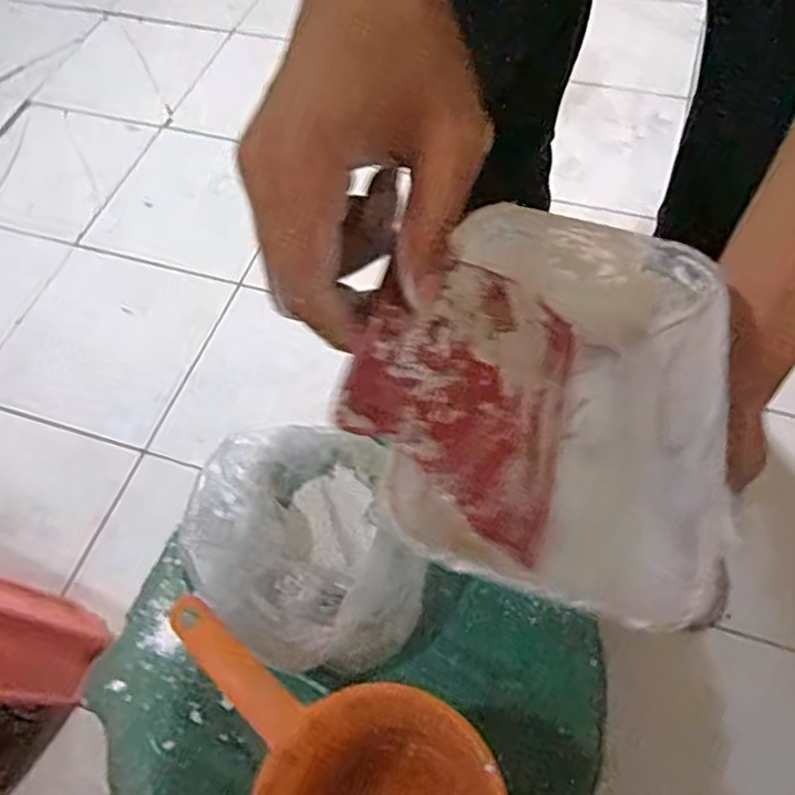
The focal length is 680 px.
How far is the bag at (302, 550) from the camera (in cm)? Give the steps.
Endpoints: (185, 562), (427, 562)
Real size ≈ 19.0 cm
Size in pixels = 427 − 185 = 242 px
Distance from the camera = focal length × real size ÷ size in pixels = 680 × 19.0 ÷ 242 = 53.4 cm
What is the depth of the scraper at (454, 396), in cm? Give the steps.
Endpoints: (557, 313), (474, 533)
Real size ≈ 9.3 cm
Size in pixels = √((557 − 474)² + (533 − 313)²) = 235 px
Distance from the camera = focal length × real size ÷ size in pixels = 680 × 9.3 ÷ 235 = 26.9 cm
